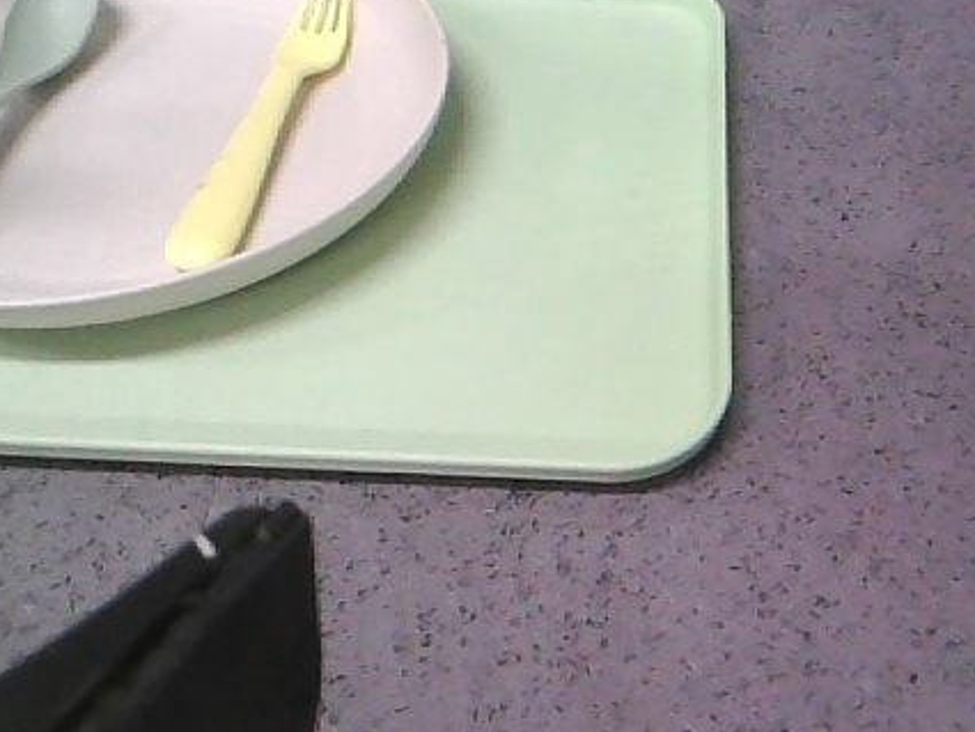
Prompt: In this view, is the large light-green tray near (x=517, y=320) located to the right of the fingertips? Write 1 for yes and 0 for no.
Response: 0

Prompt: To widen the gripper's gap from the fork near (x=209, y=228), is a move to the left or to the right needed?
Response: right

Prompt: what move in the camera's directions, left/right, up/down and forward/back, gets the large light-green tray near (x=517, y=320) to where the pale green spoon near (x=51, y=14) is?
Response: left by 19.3 centimetres; up by 11.6 centimetres; forward by 9.1 centimetres

